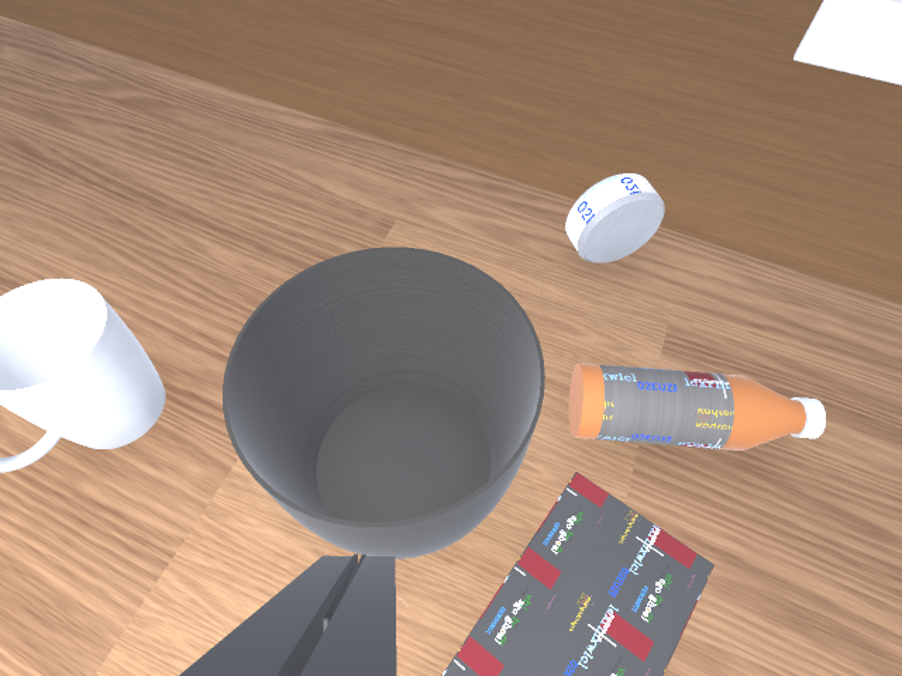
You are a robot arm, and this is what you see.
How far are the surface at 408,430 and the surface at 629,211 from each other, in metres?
0.27
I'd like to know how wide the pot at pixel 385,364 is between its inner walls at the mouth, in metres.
0.17
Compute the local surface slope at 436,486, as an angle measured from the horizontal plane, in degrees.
0
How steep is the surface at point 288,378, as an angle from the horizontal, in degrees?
84
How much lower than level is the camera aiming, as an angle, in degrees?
57
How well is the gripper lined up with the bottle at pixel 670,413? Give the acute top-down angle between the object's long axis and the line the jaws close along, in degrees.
4
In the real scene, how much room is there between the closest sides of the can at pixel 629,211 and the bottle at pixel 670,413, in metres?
0.12
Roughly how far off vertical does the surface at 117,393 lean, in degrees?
3
